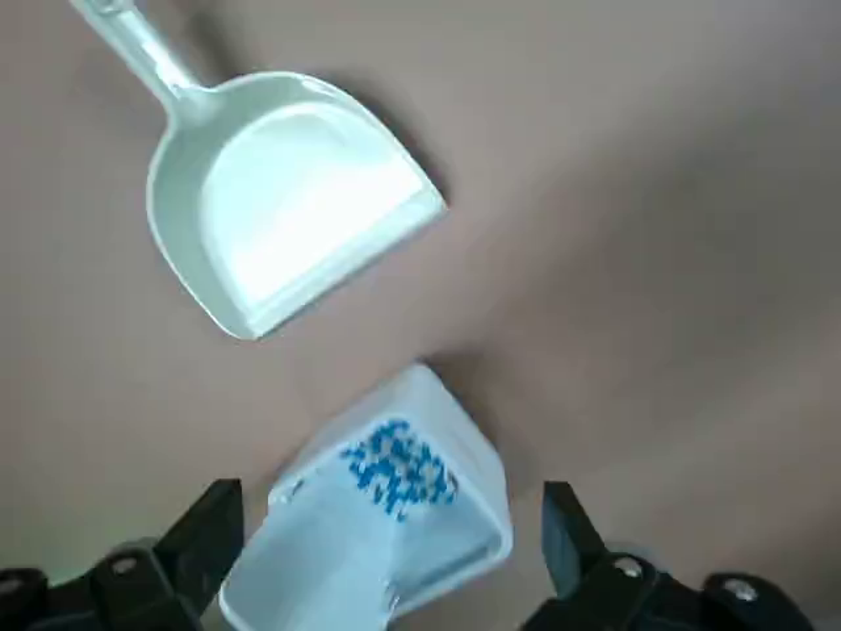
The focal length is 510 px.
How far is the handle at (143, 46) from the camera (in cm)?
38.0
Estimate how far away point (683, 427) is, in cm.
46.4
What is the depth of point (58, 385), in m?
0.524
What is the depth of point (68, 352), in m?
0.513
